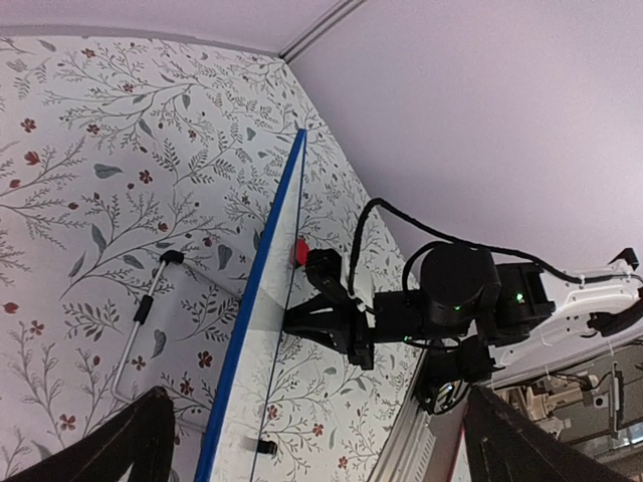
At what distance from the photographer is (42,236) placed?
225 millimetres

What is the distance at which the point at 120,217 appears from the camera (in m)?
0.29

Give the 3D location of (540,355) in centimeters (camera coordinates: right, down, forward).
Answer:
(55.9, 30.1, 70.5)

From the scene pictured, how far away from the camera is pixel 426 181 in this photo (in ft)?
2.40

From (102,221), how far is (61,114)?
0.426ft

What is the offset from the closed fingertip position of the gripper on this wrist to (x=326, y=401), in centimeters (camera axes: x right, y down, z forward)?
(0.9, 15.4, 30.2)

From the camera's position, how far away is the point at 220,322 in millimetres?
335

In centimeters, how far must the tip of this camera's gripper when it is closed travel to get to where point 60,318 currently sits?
23.8

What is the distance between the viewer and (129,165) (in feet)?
1.06

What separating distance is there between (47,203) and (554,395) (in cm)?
167.0

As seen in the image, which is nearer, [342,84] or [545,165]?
[545,165]

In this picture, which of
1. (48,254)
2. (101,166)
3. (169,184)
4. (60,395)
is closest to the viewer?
(60,395)

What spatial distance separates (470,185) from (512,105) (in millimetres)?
197

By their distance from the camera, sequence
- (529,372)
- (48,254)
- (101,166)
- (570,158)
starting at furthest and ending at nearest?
(529,372)
(570,158)
(101,166)
(48,254)

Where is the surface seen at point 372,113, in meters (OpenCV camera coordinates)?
(0.123, -0.280, 0.743)

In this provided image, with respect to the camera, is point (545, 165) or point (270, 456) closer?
point (270, 456)

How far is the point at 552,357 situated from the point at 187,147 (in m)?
0.91

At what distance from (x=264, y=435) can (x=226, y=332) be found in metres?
0.12

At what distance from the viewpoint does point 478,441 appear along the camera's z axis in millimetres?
81

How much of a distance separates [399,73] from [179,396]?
0.72m

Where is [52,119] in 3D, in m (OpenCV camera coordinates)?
(-0.270, -0.118, 0.262)

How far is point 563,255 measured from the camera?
0.62m

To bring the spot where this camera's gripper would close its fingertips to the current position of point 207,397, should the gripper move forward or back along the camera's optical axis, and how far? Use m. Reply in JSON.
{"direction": "forward", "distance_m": 0.192}

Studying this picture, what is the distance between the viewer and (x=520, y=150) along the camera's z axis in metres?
0.61

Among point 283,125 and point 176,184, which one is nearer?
point 176,184

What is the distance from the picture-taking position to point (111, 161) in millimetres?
305

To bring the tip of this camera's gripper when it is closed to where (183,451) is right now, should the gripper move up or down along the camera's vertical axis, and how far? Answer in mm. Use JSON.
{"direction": "down", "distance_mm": 135}
